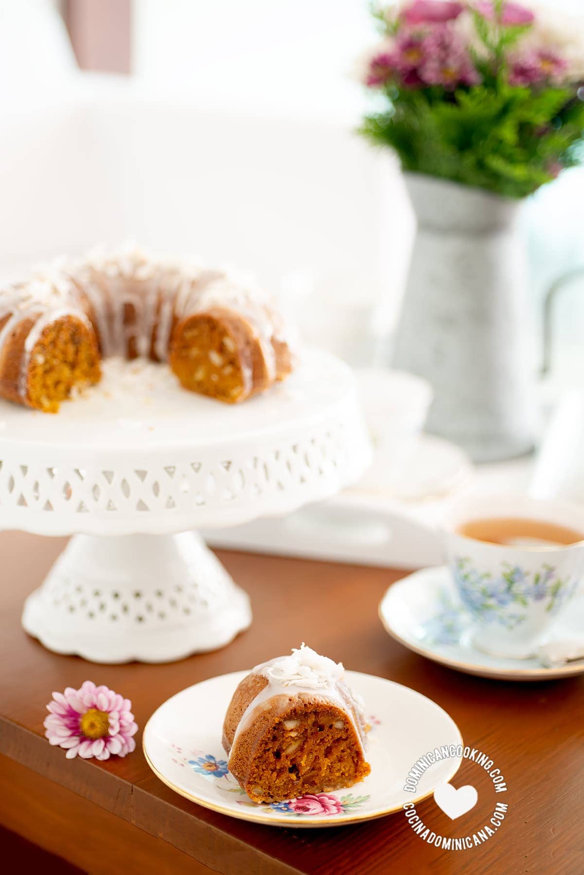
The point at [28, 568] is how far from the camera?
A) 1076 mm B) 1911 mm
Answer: A)
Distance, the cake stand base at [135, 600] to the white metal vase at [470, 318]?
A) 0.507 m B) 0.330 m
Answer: A)
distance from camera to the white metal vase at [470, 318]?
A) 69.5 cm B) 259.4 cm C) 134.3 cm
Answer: C)
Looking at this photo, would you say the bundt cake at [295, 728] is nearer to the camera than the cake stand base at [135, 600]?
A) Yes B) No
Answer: A)
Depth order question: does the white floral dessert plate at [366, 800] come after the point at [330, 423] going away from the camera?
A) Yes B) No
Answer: B)
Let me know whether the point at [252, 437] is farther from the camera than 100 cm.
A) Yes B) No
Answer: B)
